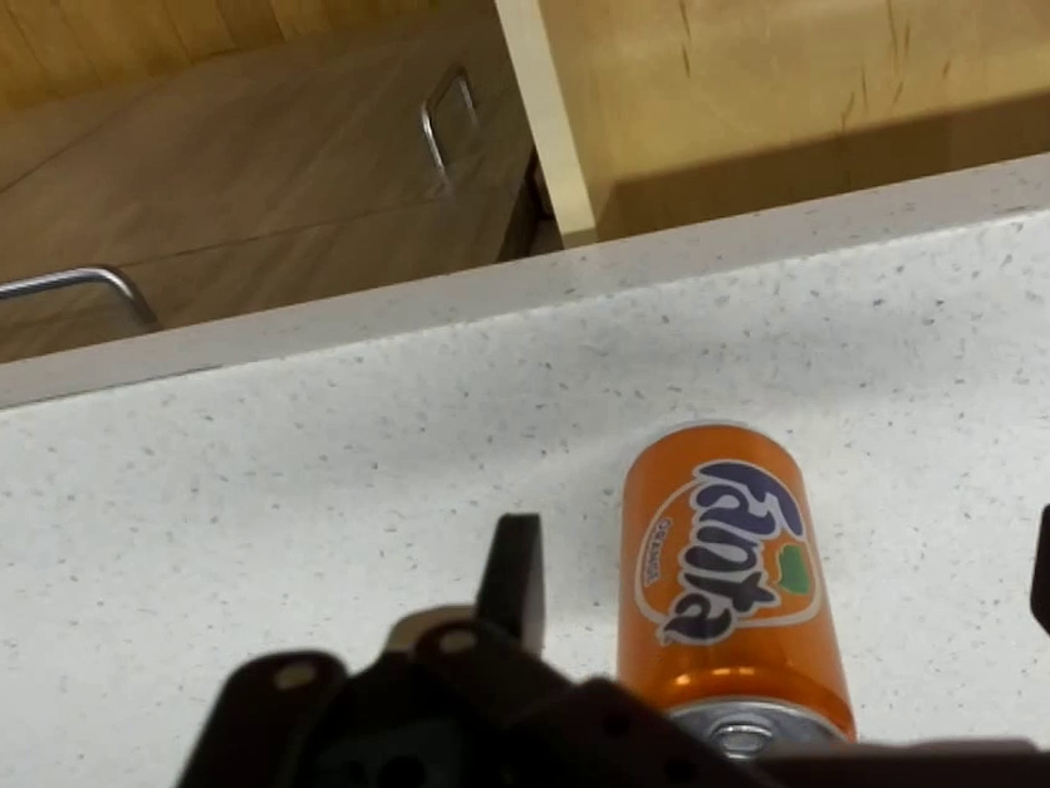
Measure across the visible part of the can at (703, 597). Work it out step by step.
Real size: about 5.4 cm
Opposite edges: (619, 615), (822, 572)
Apparent size = sqrt((822 - 619)^2 + (615 - 572)^2) = 208 px
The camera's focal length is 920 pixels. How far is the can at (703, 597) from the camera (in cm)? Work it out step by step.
Depth = focal length * real size / apparent size = 920 * 5.4 / 208 = 23.9 cm
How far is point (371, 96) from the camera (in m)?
0.66
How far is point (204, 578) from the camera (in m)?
0.33
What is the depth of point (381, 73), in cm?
71.8
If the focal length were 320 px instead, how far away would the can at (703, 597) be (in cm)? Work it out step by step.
Depth = focal length * real size / apparent size = 320 * 5.4 / 208 = 8.3 cm
